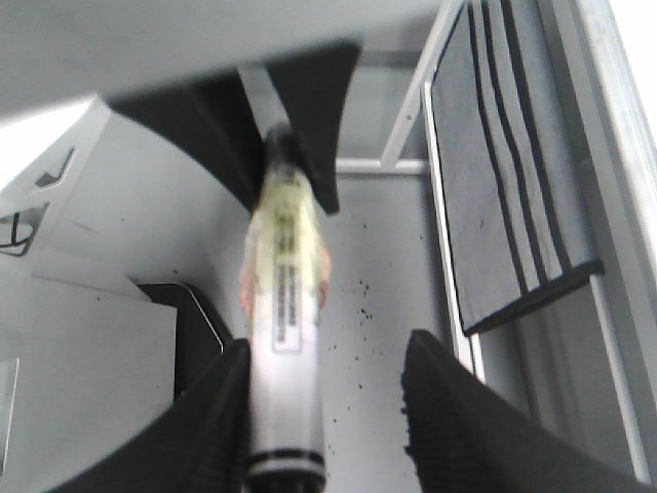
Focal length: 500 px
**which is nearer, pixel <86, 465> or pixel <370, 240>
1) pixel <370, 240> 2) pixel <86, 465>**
2) pixel <86, 465>

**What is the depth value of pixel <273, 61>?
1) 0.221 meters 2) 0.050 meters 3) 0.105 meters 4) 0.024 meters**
3) 0.105 meters

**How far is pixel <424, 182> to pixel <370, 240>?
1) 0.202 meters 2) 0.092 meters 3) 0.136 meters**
1) 0.202 meters

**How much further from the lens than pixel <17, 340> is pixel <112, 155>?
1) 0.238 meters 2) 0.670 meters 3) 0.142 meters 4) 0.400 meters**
2) 0.670 meters

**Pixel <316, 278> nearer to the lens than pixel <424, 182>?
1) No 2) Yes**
2) Yes

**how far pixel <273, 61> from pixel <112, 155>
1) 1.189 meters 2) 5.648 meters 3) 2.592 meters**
1) 1.189 meters

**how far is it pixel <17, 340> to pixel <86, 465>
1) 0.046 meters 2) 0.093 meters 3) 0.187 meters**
3) 0.187 meters

